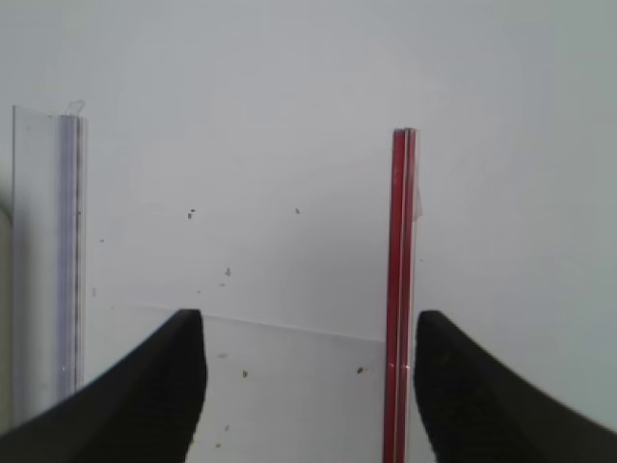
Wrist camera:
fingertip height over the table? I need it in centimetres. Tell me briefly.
I'd estimate 11 cm.
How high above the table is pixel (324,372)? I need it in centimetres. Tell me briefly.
Its height is 0 cm.
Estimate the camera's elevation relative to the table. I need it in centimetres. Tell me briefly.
The camera is at 23 cm.
